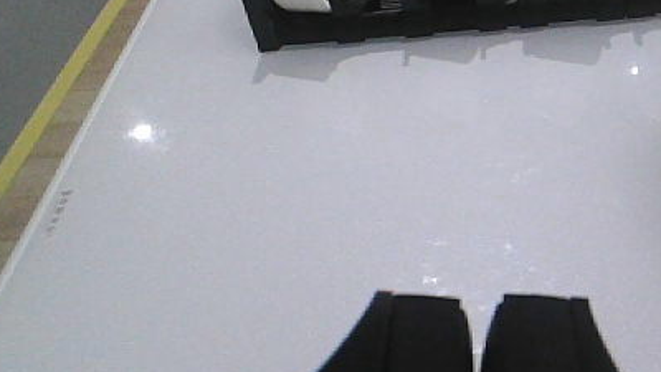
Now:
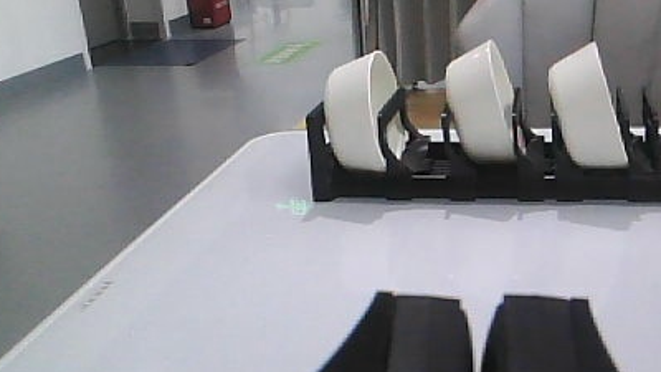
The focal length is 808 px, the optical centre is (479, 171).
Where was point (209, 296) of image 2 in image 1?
[172, 203]
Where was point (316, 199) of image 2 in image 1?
[261, 49]
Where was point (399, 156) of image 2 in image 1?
out of view
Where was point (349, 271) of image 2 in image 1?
[311, 153]
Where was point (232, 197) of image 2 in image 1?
[170, 51]
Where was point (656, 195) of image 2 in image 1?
[626, 10]
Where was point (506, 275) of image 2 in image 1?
[474, 142]
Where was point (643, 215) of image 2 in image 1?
[612, 39]
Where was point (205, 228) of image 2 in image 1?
[150, 103]
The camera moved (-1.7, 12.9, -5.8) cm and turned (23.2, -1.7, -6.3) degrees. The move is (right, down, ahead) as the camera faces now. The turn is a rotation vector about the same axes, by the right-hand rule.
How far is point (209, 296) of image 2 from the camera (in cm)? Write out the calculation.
In image 1: (172, 203)
Lens distortion: small
With the camera's turn undone = (172, 203) rotated by (-23.2, 1.7, 6.3) degrees = (150, 515)
Disparity in y = 515 − 296 = 219 px
Pixels from centre = 515 − 171 = 344 px
Depth = (focal length × move down − pixels from centre × move ahead) ÷ disparity = (808 × 12.9 − 344 × (-5.8)) ÷ 219 = (10423.2 − (-1995.2)) ÷ 219 = 12418.4 ÷ 219 = 56.7 cm
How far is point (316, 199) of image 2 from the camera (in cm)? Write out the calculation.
In image 1: (261, 49)
Lens distortion: small
With the camera's turn undone = (261, 49) rotated by (-23.2, 1.7, 6.3) degrees = (280, 358)
Disparity in y = 358 − 199 = 159 px
Pixels from centre = 358 − 171 = 187 px
Depth = (focal length × move down − pixels from centre × move ahead) ÷ disparity = (808 × 12.9 − 187 × (-5.8)) ÷ 159 = (10423.2 − (-1084.6)) ÷ 159 = 11507.8 ÷ 159 = 72.4 cm
